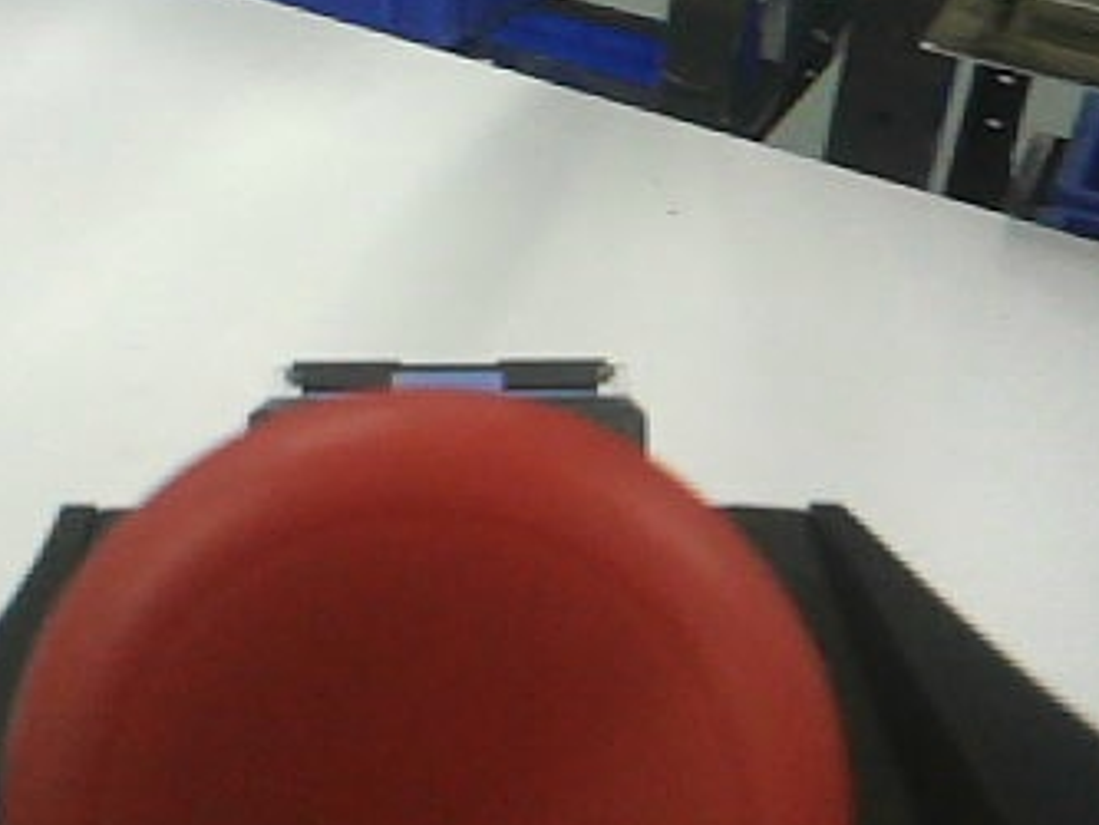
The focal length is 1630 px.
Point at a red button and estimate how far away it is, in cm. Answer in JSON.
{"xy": [424, 730], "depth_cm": 7.4}
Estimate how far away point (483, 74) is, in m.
0.764
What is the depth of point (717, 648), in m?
0.076
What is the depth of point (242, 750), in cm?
7.4
